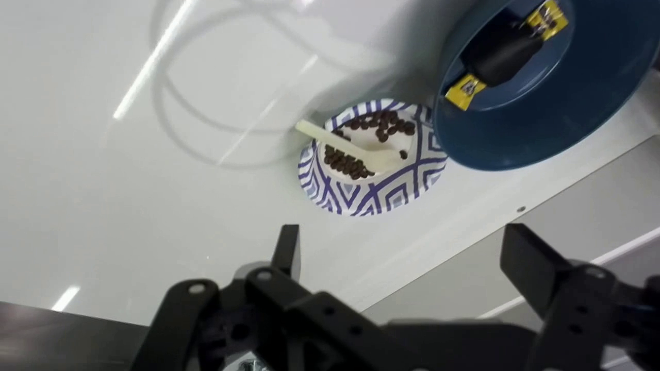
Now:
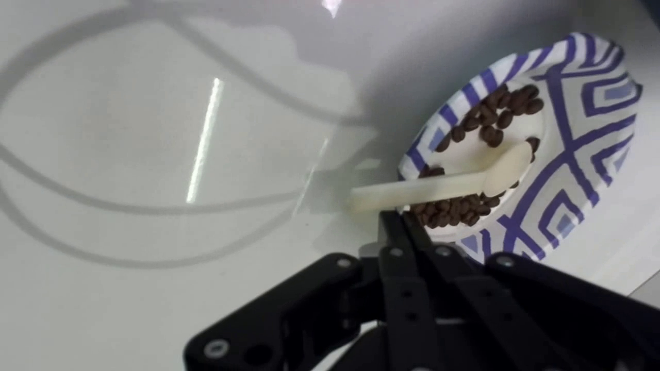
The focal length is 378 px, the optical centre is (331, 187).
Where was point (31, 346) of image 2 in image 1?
[26, 168]
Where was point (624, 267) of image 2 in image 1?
[429, 245]
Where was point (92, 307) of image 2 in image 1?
[82, 154]
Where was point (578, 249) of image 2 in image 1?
[401, 222]
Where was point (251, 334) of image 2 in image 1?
on the gripper
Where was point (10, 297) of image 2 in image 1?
[33, 129]
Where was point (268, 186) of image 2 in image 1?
[224, 114]
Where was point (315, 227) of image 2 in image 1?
[243, 149]
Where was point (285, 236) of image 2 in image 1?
[223, 149]
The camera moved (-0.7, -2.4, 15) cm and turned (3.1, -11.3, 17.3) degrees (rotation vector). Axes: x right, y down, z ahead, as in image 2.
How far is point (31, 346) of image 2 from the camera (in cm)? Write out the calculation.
In image 1: (26, 168)
Lens distortion: small
Without the rotation = (26, 168) rotated by (-3.1, 11.3, -17.3) degrees = (141, 260)
Parallax in x = 141 - 31 = 110 px
Pixels from centre = 141 - 331 = -190 px
Depth = (focal length * move right - pixels from centre * move ahead) / parallax = (378 * (-0.7) - (-190) * 15) / 110 = (-264.6 - (-2850)) / 110 = 2585.4 / 110 = 23.5 cm
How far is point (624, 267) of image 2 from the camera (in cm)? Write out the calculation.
In image 1: (429, 245)
Lens distortion: small
Without the rotation = (429, 245) rotated by (-3.1, 11.3, -17.3) degrees = (532, 225)
Parallax in x = 532 - 624 = -92 px
Pixels from centre = 532 - 331 = 201 px
Depth = (focal length * move right - pixels from centre * move ahead) / parallax = (378 * (-0.7) - 201 * 15) / (-92) = (-264.6 - 3015) / (-92) = -3279.6 / (-92) = 35.6 cm
